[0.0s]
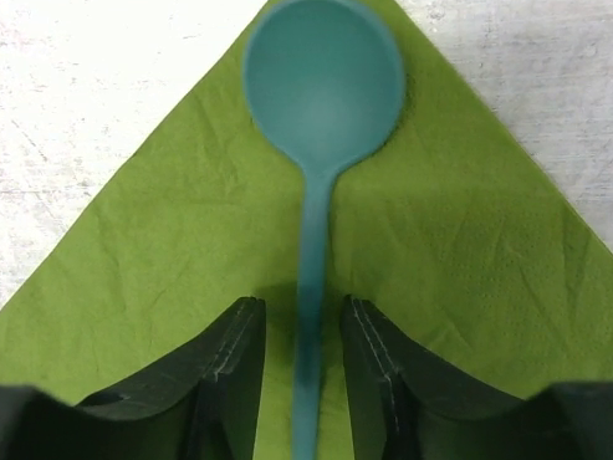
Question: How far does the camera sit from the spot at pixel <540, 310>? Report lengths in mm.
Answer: I'd say 140 millimeters.

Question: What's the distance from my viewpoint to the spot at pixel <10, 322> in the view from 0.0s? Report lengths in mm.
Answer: Its depth is about 177 millimeters.

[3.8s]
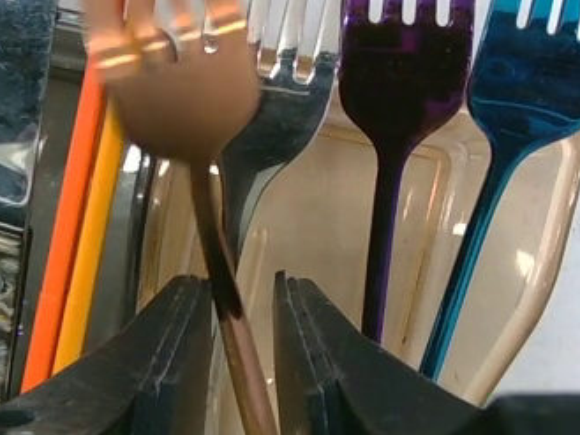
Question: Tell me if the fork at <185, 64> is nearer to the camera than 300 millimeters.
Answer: yes

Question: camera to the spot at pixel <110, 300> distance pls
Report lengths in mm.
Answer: About 152 millimeters.

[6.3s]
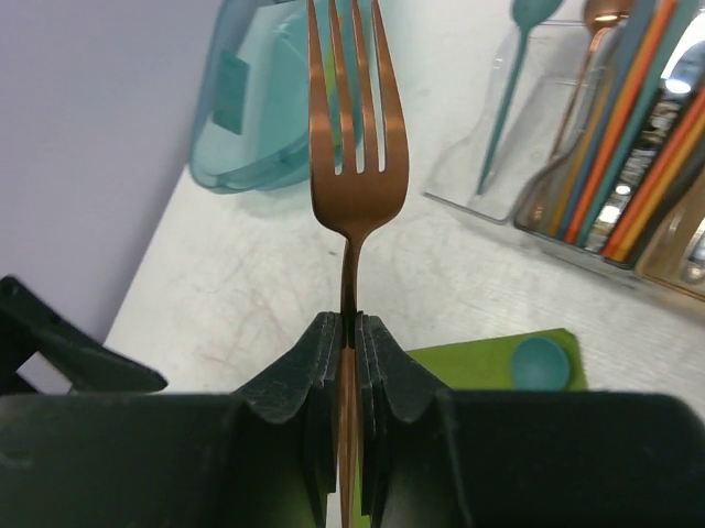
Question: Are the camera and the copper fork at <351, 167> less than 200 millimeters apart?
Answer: yes

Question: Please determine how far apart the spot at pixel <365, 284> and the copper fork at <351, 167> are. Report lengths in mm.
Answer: It's about 312 millimeters.

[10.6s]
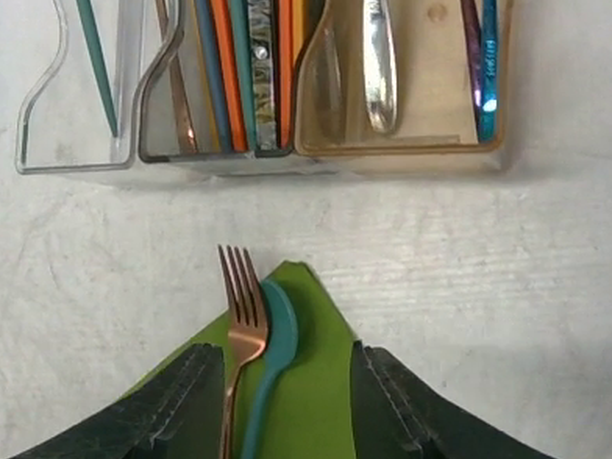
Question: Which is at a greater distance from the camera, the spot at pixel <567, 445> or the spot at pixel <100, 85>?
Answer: The farther one is the spot at pixel <100, 85>.

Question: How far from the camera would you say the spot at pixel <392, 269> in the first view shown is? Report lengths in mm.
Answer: The depth is 145 millimeters.

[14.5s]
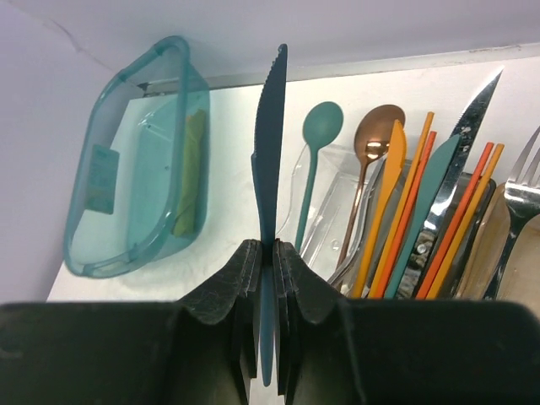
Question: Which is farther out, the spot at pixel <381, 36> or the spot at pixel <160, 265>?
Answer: I'd go with the spot at pixel <160, 265>.

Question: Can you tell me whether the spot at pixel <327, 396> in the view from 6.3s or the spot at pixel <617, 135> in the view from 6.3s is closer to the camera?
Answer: It's the spot at pixel <327, 396> in the view from 6.3s.

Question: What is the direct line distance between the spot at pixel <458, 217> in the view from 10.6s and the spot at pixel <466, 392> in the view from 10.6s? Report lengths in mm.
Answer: approx 80 millimeters

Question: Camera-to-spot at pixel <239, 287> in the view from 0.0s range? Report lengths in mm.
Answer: It's 156 millimeters away.

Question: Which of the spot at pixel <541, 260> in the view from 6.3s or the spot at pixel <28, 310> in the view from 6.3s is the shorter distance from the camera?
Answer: The spot at pixel <28, 310> in the view from 6.3s is nearer.

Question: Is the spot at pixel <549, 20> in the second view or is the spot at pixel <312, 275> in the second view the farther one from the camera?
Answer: The spot at pixel <312, 275> in the second view, it's more distant.

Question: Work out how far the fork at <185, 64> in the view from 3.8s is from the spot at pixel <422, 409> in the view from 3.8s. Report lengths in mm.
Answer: ~73 millimeters

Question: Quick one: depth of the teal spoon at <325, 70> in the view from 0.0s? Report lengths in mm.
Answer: It's roughly 123 millimeters from the lens.

